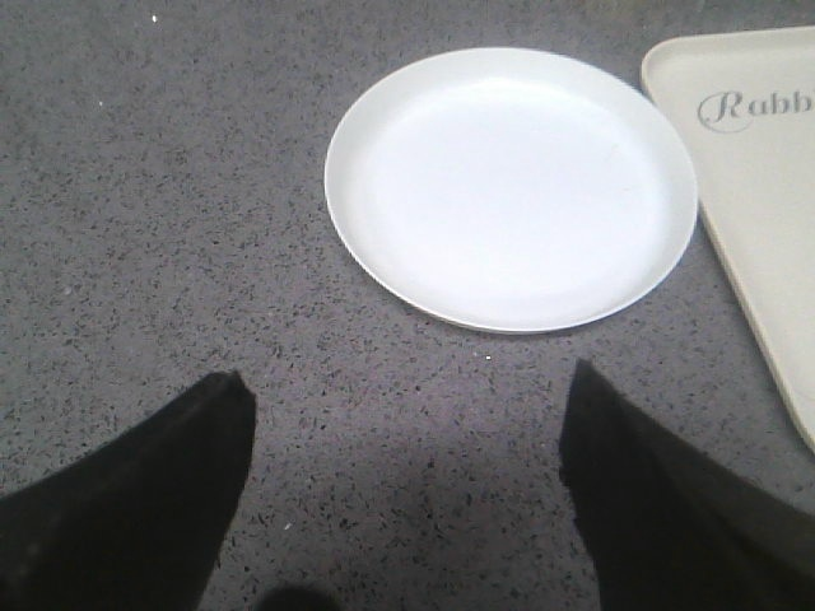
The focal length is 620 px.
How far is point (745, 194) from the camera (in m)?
0.328
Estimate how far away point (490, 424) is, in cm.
26.7
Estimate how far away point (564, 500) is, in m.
0.249
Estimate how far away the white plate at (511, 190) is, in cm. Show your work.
Real size ≈ 18.2 cm
Edge pixels: (326, 190), (695, 190)
Apparent size = 695 - 326 = 369 px
Depth = focal length · real size / apparent size = 620 · 18.2 / 369 = 30.6 cm
